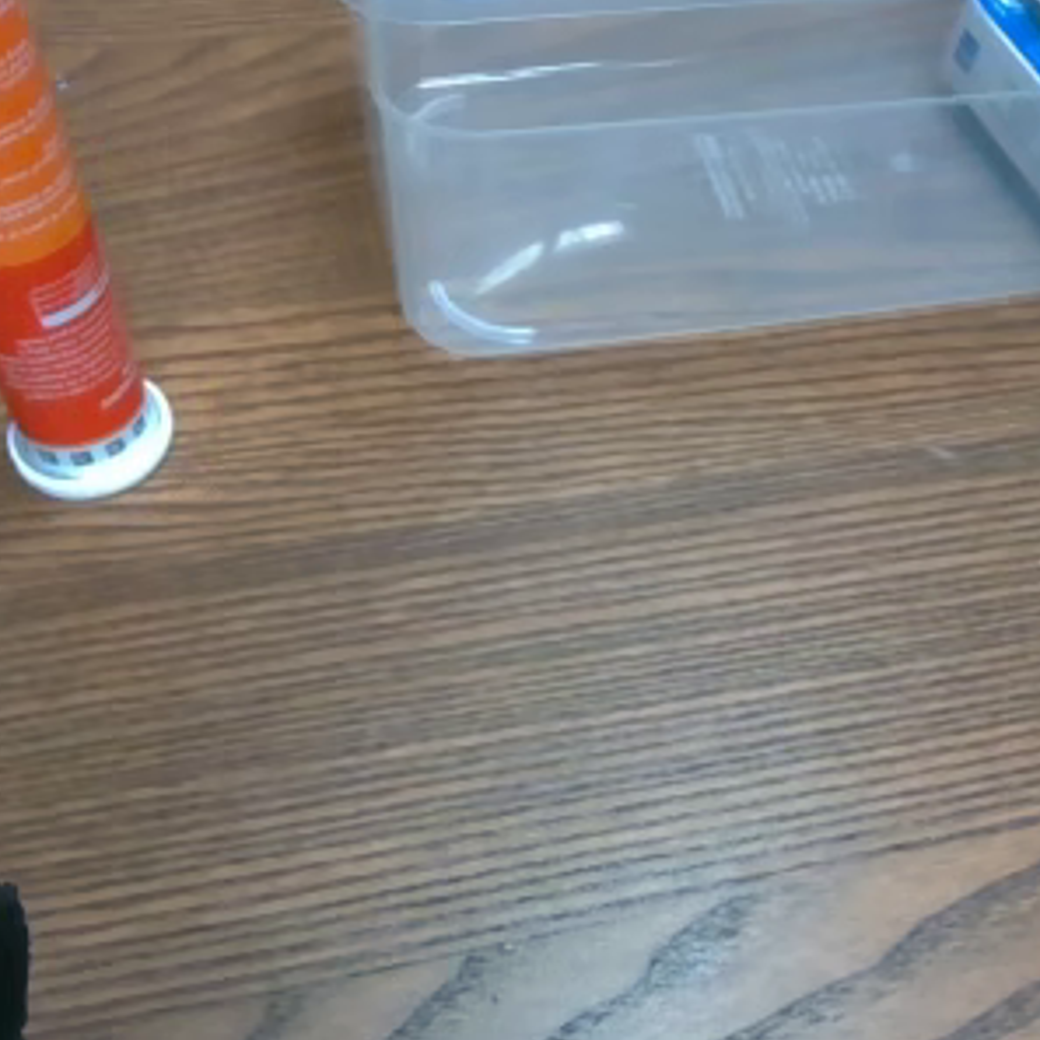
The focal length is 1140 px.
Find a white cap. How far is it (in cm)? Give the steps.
Location: (96, 470)
Endpoints: (19, 473), (173, 425)
Apparent span = √((173 − 19)² + (473 − 425)²) = 161 px
Actual span ≈ 3.3 cm
Distance = focal length × actual span / apparent span = 1140 × 3.3 / 161 = 23.4 cm
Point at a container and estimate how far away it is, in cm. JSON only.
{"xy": [688, 155], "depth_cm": 23.0}
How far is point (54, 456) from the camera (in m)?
0.23
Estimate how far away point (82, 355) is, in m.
0.22
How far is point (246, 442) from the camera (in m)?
0.25
